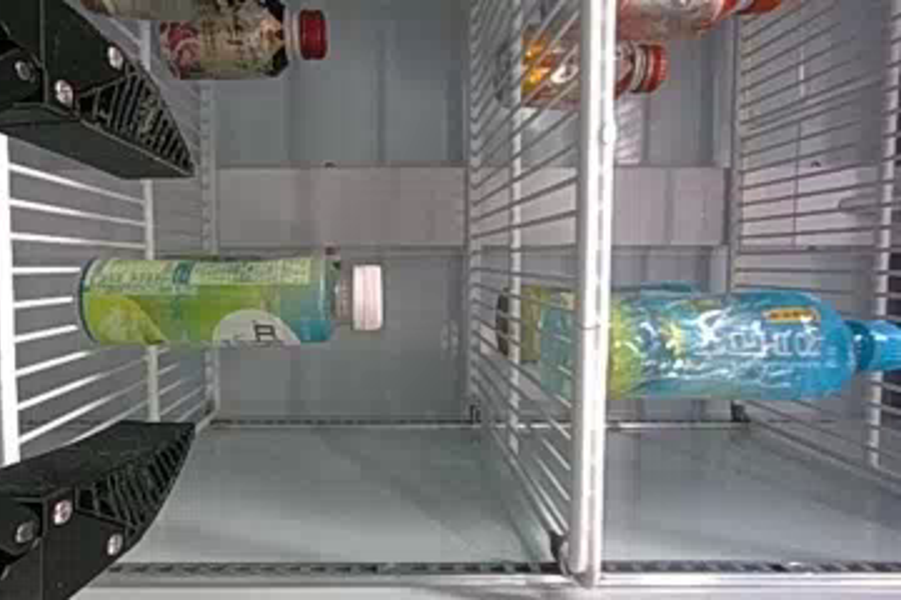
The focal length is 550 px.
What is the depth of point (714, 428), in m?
0.568
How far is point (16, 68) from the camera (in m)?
0.117
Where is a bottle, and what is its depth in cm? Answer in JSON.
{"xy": [206, 303], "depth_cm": 31.6}
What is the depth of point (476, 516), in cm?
37.1
